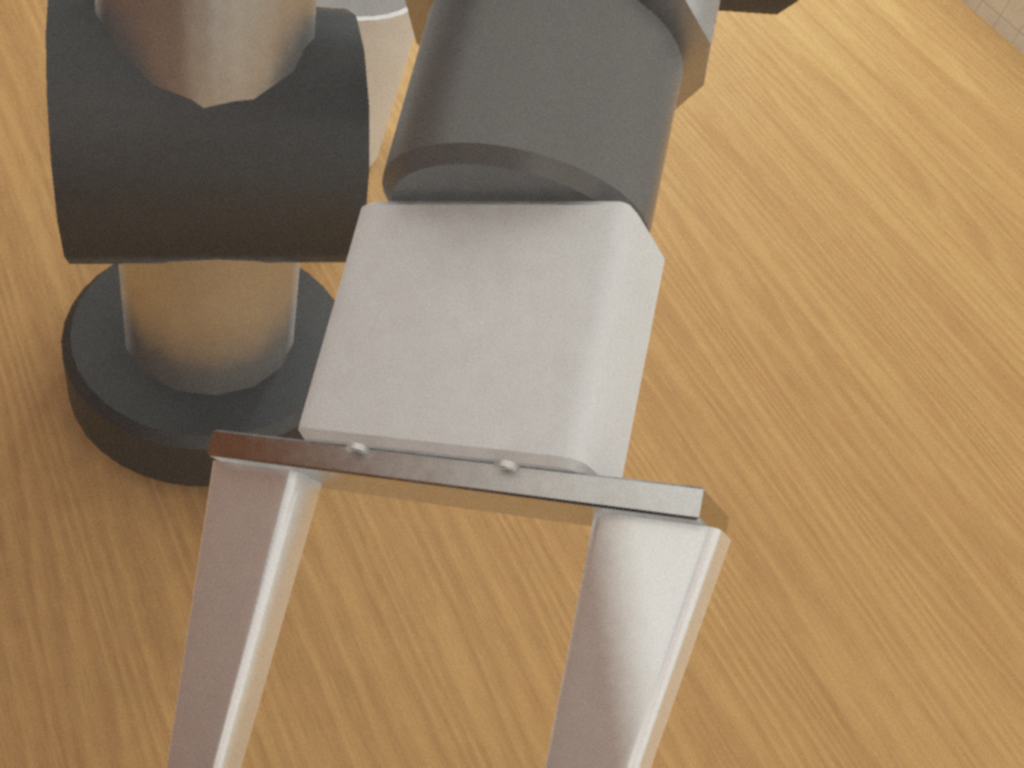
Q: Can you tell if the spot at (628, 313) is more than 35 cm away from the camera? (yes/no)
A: no
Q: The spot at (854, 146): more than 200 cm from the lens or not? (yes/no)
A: no
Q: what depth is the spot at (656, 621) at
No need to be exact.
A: 19 cm
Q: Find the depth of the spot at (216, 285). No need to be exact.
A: 41 cm
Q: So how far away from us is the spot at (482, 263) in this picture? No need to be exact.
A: 22 cm
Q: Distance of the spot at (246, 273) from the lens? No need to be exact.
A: 41 cm
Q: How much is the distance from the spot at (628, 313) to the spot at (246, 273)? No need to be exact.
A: 23 cm
